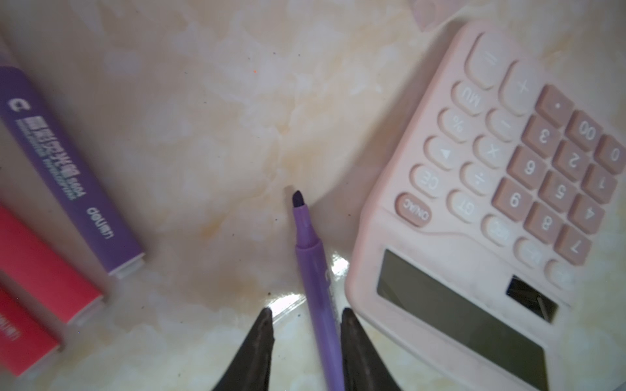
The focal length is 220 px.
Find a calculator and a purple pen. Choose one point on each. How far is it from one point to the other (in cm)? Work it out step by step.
Calculator: at (496, 190), depth ~ 10.4 cm
Purple pen: at (309, 247), depth ~ 11.1 cm
Gap in the image plane ~ 9.3 cm
Depth gap = 11.1 - 10.4 = 0.7 cm
Distance = sqrt(gap in the image plane**2 + depth gap**2) = sqrt(9.3**2 + 0.7**2) = 9.3 cm
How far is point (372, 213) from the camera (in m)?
0.097
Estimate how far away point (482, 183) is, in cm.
10.3
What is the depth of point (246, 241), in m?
0.120
